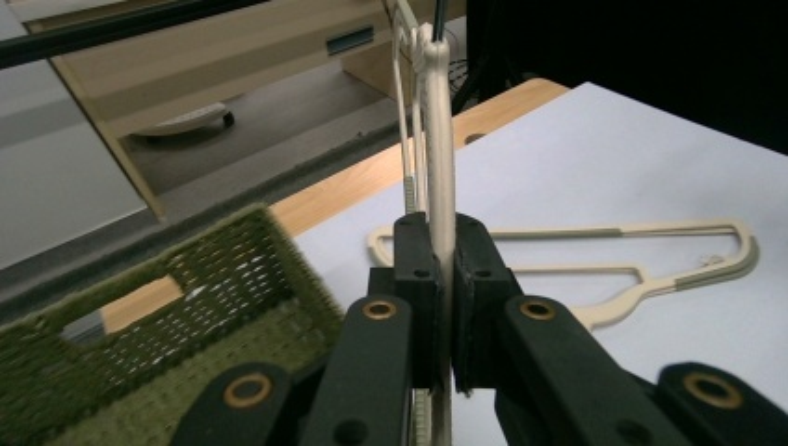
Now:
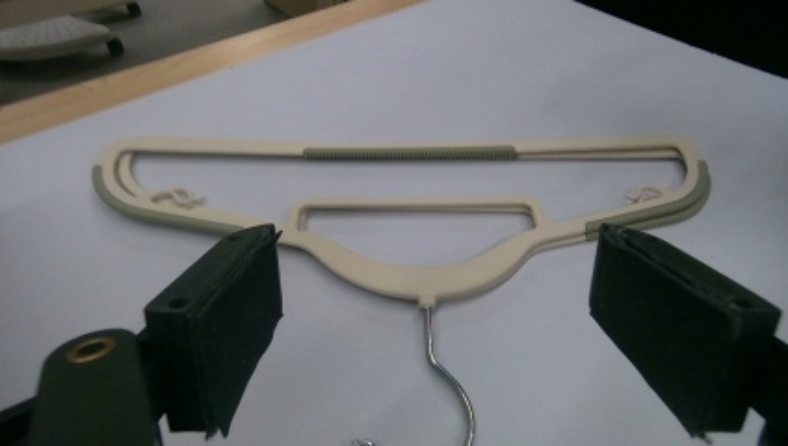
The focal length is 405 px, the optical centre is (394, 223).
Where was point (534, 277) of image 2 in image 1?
[646, 313]
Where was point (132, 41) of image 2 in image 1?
[240, 113]
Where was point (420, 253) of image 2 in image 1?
[574, 299]
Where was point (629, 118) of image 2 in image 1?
[696, 202]
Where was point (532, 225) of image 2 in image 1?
[640, 281]
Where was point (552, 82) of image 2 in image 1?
[637, 176]
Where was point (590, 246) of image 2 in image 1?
[680, 293]
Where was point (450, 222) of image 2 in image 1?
[587, 279]
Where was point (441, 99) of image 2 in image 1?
[562, 193]
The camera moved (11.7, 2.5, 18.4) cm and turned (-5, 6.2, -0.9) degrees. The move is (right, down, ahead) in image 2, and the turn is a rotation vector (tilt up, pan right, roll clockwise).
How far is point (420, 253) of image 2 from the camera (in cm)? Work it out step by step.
Same point in image 1: (574, 299)
Lens distortion: small
Without the rotation = (574, 299) rotated by (5, -6.2, 0.9) degrees = (521, 263)
Parallax in x = 521 − 420 = 101 px
Pixels from centre = 521 − 394 = 127 px
Depth = (focal length × move right − pixels from centre × move ahead) ÷ parallax = (405 × 11.7 − 127 × 18.4) ÷ 101 = (4738.5 − 2336.8) ÷ 101 = 2401.7 ÷ 101 = 23.8 cm
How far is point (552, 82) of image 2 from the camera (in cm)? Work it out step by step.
Same point in image 1: (637, 176)
Lens distortion: small
Without the rotation = (637, 176) rotated by (5, -6.2, 0.9) degrees = (584, 147)
Parallax in y = 147 − 82 = 65 px
Pixels from centre = 147 − 223 = -76 px
Depth = (focal length × move down − pixels from centre × move ahead) ÷ parallax = (405 × 2.5 − (-76) × 18.4) ÷ 65 = (1012.5 − (-1398.4)) ÷ 65 = 2410.9 ÷ 65 = 37.1 cm
